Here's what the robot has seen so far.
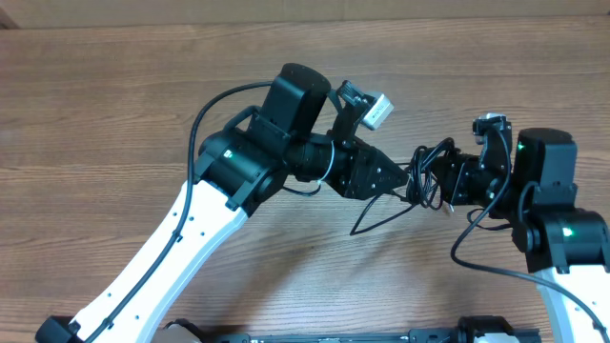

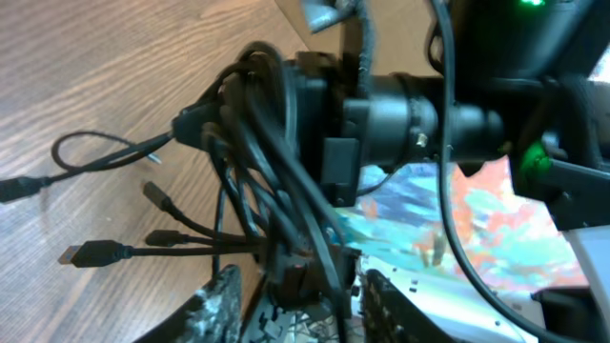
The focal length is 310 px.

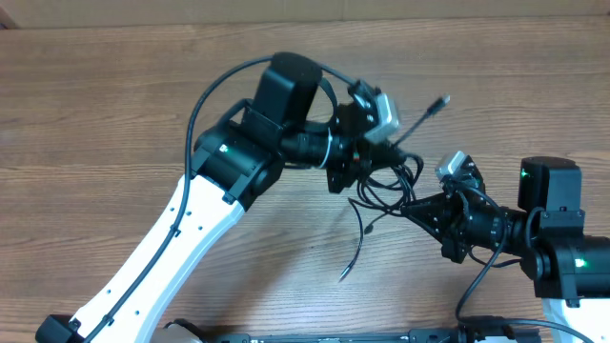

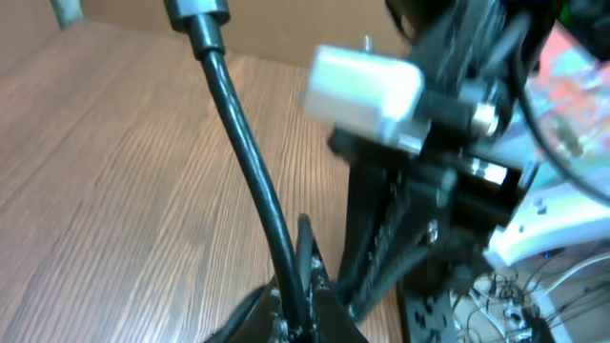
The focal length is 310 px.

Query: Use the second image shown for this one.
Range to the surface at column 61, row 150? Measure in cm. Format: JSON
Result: {"result_cm": 34.2}
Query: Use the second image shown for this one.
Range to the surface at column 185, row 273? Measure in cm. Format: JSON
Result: {"result_cm": 40.4}
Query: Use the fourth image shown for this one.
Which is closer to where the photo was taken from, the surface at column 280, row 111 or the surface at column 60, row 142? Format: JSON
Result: {"result": "surface at column 60, row 142"}
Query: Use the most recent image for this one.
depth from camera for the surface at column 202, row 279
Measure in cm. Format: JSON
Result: {"result_cm": 42.0}
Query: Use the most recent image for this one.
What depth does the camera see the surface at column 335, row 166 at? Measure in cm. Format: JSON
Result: {"result_cm": 61.1}
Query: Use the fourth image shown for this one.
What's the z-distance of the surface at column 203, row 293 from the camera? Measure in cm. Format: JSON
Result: {"result_cm": 40.9}
